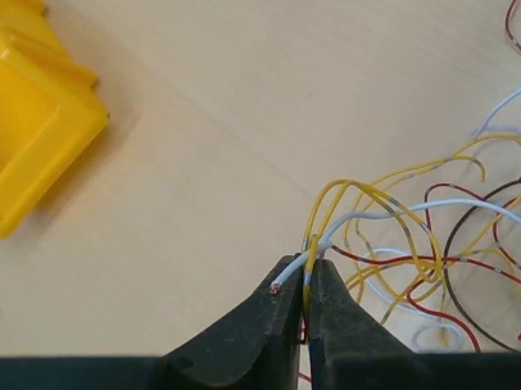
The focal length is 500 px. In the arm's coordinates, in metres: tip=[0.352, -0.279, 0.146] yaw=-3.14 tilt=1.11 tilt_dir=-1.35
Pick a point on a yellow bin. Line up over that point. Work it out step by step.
Yellow bin: at (5, 108)
Going straight down, the gripper lands at: (411, 280)
Offset right in the image ≈ -0.321 m
Offset up in the image ≈ 0.141 m
Image right, in the arm's axes = (cos(yaw), sin(yaw)) = (cos(-3.14), sin(-3.14)) = (-1.000, -0.002)
Image up, in the arm's axes = (-sin(yaw), cos(yaw)) = (0.002, -1.000)
Move = offset right × image right + offset up × image up = -0.321 × (-1.000, -0.002) + 0.141 × (0.002, -1.000) = (0.321, -0.140) m
New position = tip + move = (0.352, -0.279) + (0.321, -0.140) = (0.673, -0.419) m
Distance to move = √(0.321² + (-0.140)²) = 0.350 m
Lined up already (within 0.02 m)? 0.350 ≥ 0.02, so no
